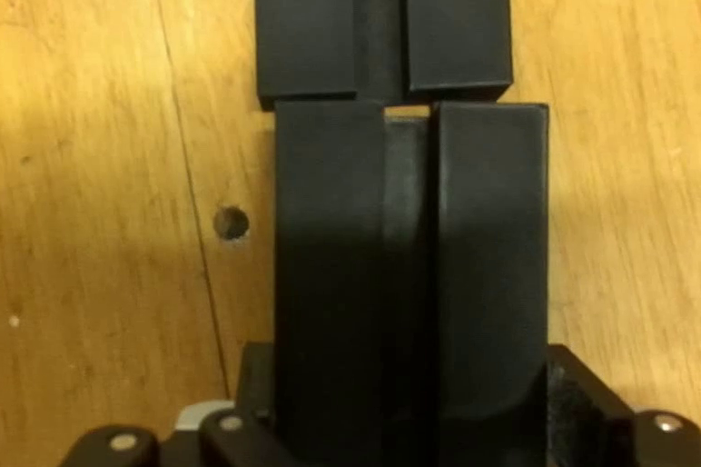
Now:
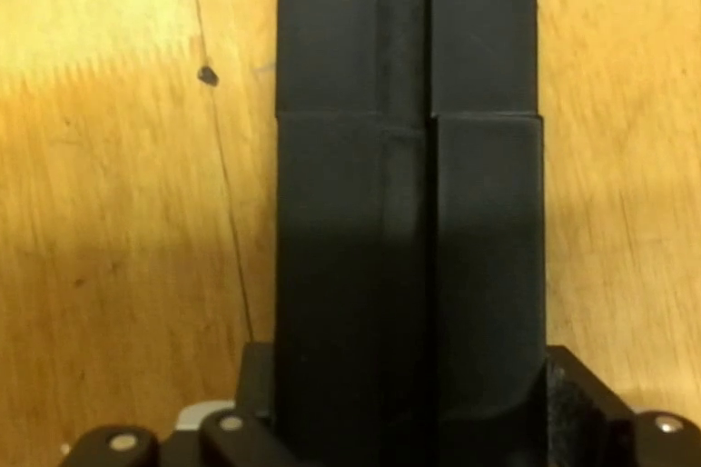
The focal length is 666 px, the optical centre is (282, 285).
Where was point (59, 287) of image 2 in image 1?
[6, 165]
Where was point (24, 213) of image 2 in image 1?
out of view
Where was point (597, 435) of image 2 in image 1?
on the gripper
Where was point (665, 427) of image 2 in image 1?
on the gripper
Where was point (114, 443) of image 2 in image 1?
on the gripper
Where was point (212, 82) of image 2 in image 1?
out of view
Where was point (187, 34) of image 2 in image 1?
out of view
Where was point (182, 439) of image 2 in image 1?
on the gripper
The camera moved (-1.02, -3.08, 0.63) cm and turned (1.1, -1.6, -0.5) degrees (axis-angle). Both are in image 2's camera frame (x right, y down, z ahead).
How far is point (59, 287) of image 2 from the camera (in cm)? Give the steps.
Same point in image 1: (6, 165)
Lens distortion: small
Without the rotation = (6, 165) rotated by (-1.1, 1.6, 0.5) degrees = (29, 177)
Disparity in y = 177 - 287 = -110 px
Pixels from centre = 177 - 285 = -108 px
Depth = (focal length * move down - pixels from centre * move ahead) / disparity = (666 * (-3.08) - (-108) * 0.63) / (-110) = (-2051.28 - (-68.04)) / (-110) = -1983.24 / (-110) = 18.0 cm
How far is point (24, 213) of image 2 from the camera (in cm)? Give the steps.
Same point in image 1: out of view, so can't triangulate
Depth by eye ~ 18.3 cm
